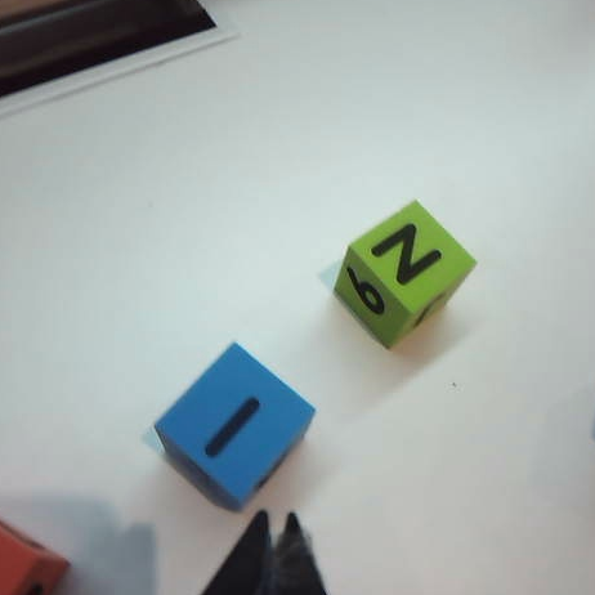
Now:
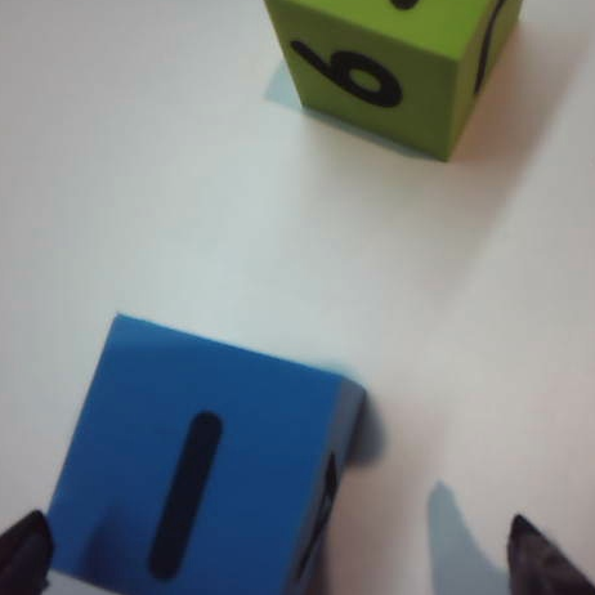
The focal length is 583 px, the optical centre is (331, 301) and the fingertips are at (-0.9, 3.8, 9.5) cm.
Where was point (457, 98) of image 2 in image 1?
[405, 325]
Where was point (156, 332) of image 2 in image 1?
[248, 358]
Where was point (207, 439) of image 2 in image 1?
[251, 409]
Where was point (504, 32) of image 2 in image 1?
[437, 307]
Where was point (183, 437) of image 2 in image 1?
[240, 404]
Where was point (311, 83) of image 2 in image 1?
[345, 285]
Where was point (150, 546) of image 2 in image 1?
[209, 441]
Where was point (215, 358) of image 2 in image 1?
[269, 380]
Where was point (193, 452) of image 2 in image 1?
[242, 411]
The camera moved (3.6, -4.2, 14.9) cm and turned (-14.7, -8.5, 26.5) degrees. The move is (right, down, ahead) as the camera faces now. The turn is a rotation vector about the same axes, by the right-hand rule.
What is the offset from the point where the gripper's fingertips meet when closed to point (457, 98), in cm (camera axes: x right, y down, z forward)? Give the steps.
In image 1: (405, 325)
Lens distortion: small
Without the rotation = (405, 325) rotated by (14.7, 8.5, -26.5) degrees = (464, 118)
Disparity in y = 118 - 98 = 20 px
Pixels from centre = 118 - 301 = -183 px
Depth = (focal length * move down - pixels from centre * move ahead) / disparity = (583 * (-4.2) - (-183) * 14.9) / 20 = (-2448.6 - (-2726.7)) / 20 = 278.1 / 20 = 13.9 cm
Right of the camera = (x - centre x) * depth / focal length = (457 - 331) * 13.9 / 583 = 3.0 cm
Down from the camera = (y - centre y) * depth / focal length = (98 - 301) * 13.9 / 583 = -4.8 cm
From the fingertips = (right, down, depth) - fingertips = (3.0, -4.8, 13.9) - (-0.9, 3.8, 9.5) = (3.9, -8.6, 4.4) cm
Between the fingers? no
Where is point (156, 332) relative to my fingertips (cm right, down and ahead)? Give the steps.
In image 1: (248, 358)
Lens distortion: small
Without the rotation = (248, 358) rotated by (14.7, 8.5, -26.5) degrees = (332, 224)
Disparity in x = 332 - 156 = 176 px
Pixels from centre = 332 - 331 = 1 px
Depth = (focal length * move right - pixels from centre * move ahead) / disparity = (583 * 3.6 - 1 * 14.9) / 176 = (2098.8 - 14.9) / 176 = 2083.9 / 176 = 11.8 cm
Right of the camera = (x - centre x) * depth / focal length = (156 - 331) * 11.8 / 583 = -3.5 cm
Down from the camera = (y - centre y) * depth / focal length = (332 - 301) * 11.8 / 583 = 0.6 cm
From the fingertips = (right, down, depth) - fingertips = (-3.5, 0.6, 11.8) - (-0.9, 3.8, 9.5) = (-2.6, -3.2, 2.3) cm
Between the fingers? no
